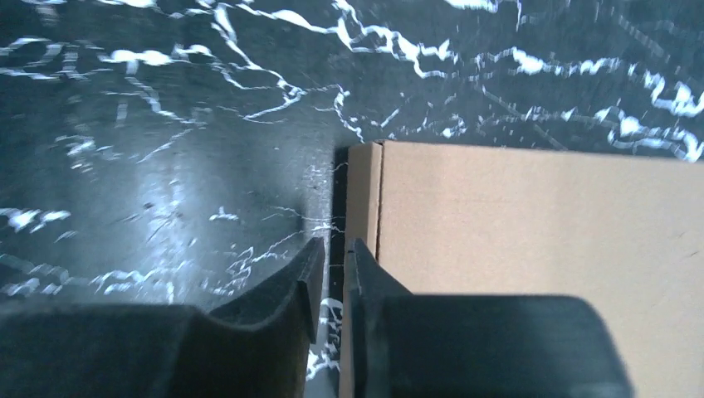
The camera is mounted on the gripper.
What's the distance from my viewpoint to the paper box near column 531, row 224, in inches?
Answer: 8.3in
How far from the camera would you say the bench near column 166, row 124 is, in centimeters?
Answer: 21.6cm
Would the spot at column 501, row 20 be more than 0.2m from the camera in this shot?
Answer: Yep
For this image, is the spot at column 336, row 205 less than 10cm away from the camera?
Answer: Nope
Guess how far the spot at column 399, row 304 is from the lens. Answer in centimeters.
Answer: 3.4cm
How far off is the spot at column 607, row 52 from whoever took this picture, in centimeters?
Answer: 28.3cm
